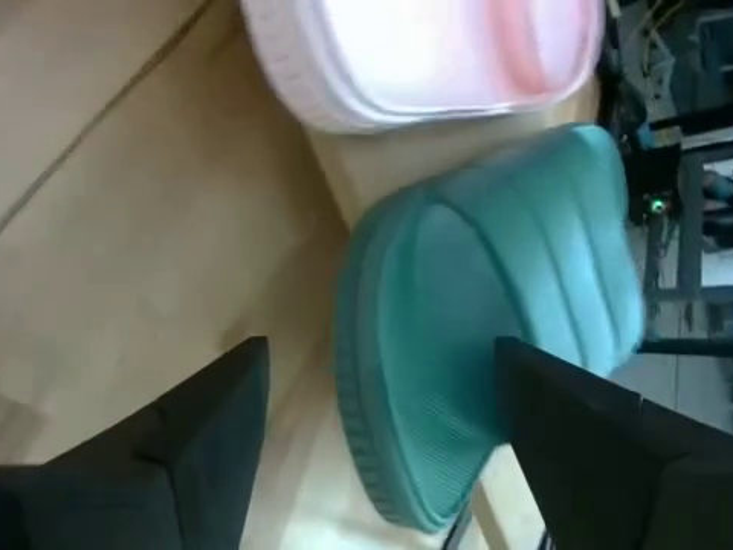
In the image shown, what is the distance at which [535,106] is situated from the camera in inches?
8.93

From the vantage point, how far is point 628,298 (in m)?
0.20

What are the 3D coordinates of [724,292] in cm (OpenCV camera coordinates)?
(201.2, 9.8, 286.3)

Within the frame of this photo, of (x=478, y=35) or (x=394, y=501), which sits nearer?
(x=394, y=501)

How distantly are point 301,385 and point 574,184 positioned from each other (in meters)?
0.13

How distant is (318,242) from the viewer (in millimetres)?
224

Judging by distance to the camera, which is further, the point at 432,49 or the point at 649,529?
the point at 432,49

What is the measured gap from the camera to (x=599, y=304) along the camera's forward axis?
18.3 centimetres

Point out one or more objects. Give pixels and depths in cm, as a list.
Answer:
- shelved teal slide (487, 320): 14.8 cm

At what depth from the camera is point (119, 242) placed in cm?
15.6

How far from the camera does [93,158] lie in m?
0.15

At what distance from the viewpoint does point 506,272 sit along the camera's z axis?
14.9 cm

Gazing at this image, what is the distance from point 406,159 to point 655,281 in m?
3.43

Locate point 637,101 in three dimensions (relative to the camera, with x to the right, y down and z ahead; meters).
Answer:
(0.318, -0.204, 0.594)

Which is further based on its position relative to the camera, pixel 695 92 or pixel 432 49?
pixel 695 92

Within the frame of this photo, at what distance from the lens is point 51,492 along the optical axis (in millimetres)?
35

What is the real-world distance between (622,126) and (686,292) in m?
2.83
